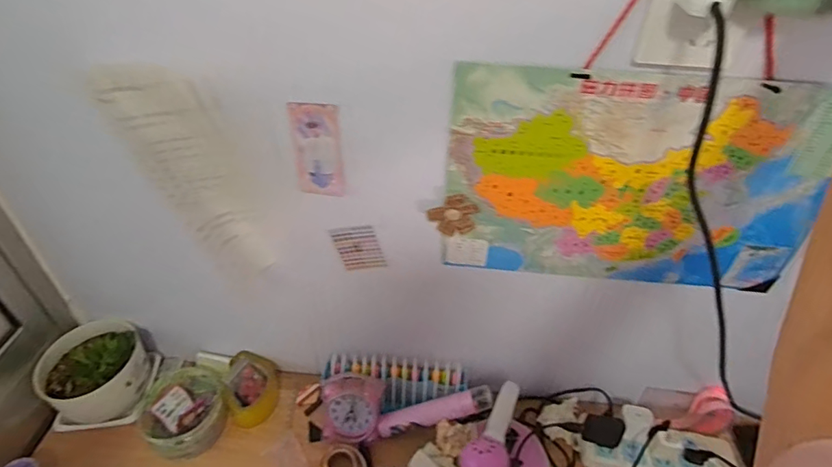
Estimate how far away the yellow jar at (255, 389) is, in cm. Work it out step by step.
Edges: (248, 351), (248, 428)
Physical size ~ 13.1 cm
Size in pixels = 428 - 351 = 77 px
Focal length ~ 480 px
Depth = focal length * physical size / size in pixels = 480 * 13.1 / 77 = 81.7 cm
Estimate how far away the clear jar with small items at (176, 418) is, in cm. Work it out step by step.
Edges: (182, 367), (182, 458)
Physical size ~ 14.7 cm
Size in pixels = 458 - 367 = 91 px
Depth = focal length * physical size / size in pixels = 480 * 14.7 / 91 = 77.5 cm
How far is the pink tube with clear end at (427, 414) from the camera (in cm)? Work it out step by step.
Edges: (376, 429), (492, 396)
Physical size ~ 18.8 cm
Size in pixels = sqrt((492 - 376)**2 + (429 - 396)**2) = 121 px
Depth = focal length * physical size / size in pixels = 480 * 18.8 / 121 = 74.6 cm
